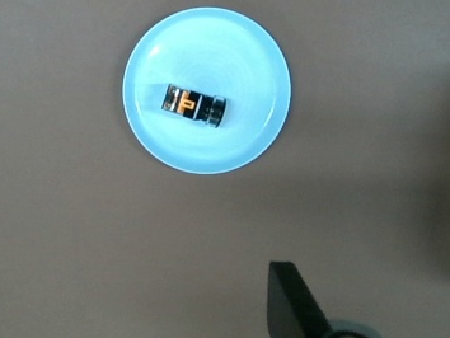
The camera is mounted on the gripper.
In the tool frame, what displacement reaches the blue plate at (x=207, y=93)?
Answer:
right 0.071 metres, up 0.037 metres and forward 0.402 metres
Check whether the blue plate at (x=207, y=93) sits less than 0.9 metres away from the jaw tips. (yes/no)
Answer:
yes
